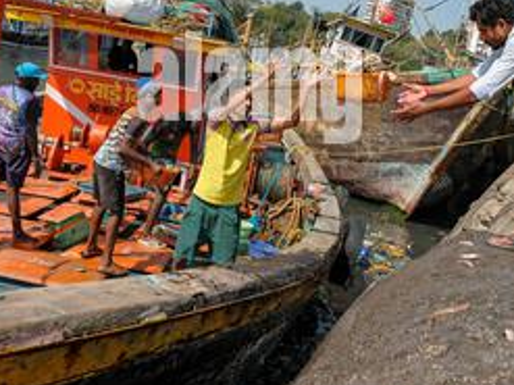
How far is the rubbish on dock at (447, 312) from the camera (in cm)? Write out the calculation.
Opposite edges: (429, 316), (470, 303)
Real size ≈ 22.1 cm
Size in pixels = √((470 − 429)² + (316 − 303)²) = 43 px
Focal length ≈ 640 px
Depth = focal length × real size ÷ size in pixels = 640 × 22.1 ÷ 43 = 328.9 cm
